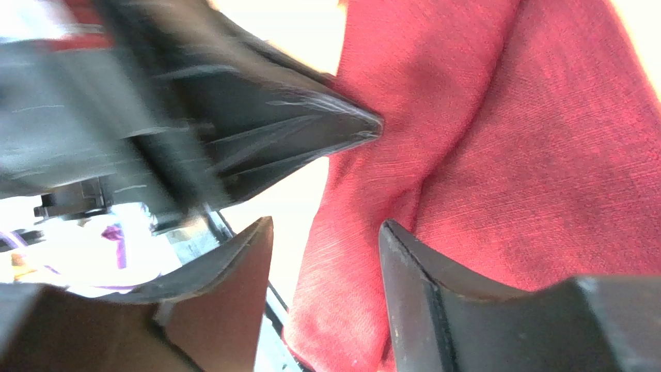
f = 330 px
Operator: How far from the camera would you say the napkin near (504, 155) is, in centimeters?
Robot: Relative to the camera, the napkin near (504, 155) sits at a depth of 14 cm.
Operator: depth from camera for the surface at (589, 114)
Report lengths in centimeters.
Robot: The camera is separated from the surface at (589, 114) by 12 cm.
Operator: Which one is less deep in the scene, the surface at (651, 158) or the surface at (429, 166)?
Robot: Measured from the camera, the closer of the surface at (651, 158) and the surface at (429, 166) is the surface at (651, 158).
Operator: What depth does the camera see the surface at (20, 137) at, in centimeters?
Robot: The distance from the camera to the surface at (20, 137) is 10 cm.
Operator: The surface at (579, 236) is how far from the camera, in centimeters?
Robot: The camera is separated from the surface at (579, 236) by 13 cm.
